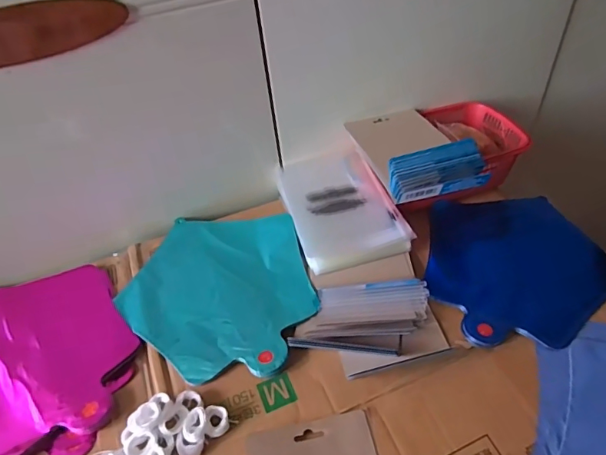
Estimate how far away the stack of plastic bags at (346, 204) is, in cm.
62.2
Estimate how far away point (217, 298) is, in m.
0.54
